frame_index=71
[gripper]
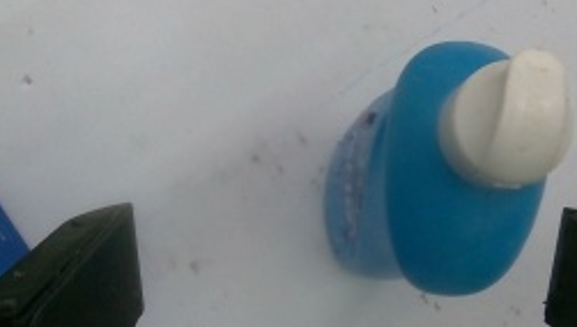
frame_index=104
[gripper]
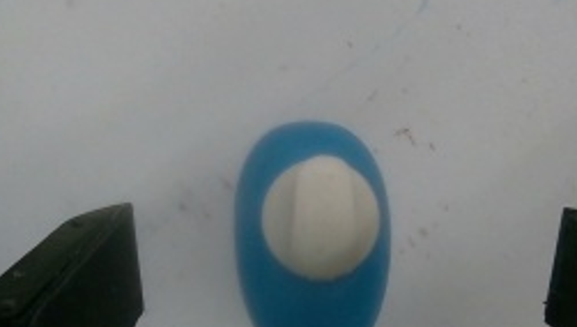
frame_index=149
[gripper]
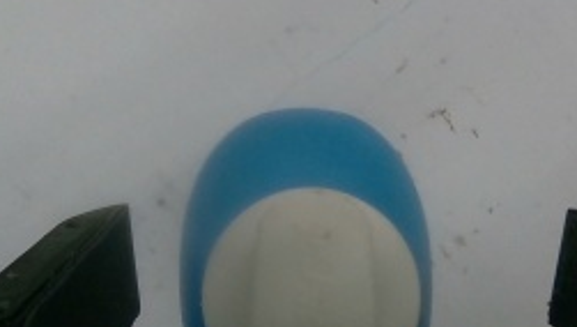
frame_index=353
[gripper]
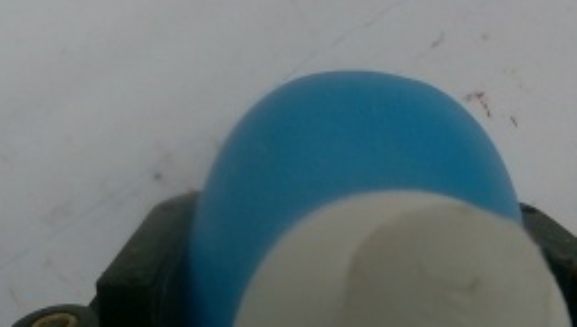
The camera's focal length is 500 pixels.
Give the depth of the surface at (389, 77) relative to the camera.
21.6 cm.

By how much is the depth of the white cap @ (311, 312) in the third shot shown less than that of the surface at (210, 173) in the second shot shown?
26.3 cm.

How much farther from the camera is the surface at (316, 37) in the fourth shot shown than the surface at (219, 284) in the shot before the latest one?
16.6 cm.

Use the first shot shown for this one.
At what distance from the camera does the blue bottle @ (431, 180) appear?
14.4 cm.

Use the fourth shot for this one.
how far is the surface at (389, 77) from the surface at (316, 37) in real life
4.3 cm.

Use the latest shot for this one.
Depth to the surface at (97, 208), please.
23.2 cm.

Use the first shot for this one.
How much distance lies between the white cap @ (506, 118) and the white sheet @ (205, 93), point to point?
22.7 cm.

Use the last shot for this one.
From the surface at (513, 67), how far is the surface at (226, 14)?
13.7 cm.

